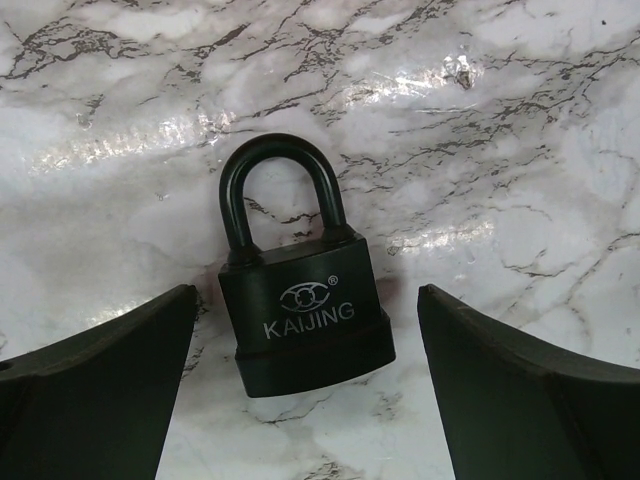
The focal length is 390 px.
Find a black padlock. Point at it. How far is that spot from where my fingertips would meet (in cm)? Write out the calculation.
Where the fingertips would meet: at (305, 294), depth ≈ 14.9 cm
Black padlock: at (312, 327), depth ≈ 13.4 cm
Forward = object depth - fingertip depth = 13.4 - 14.9 = -1.5 cm
Right of the fingertips ≈ 0.3 cm
Down from the fingertips ≈ 0.9 cm
Total distance = sqrt(forward^2 + right^2 + down^2) = sqrt((-1.5)^2 + 0.3^2 + 0.9^2) = 1.8 cm
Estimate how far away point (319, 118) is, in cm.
14.3
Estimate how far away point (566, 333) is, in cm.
17.9
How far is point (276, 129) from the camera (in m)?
0.142
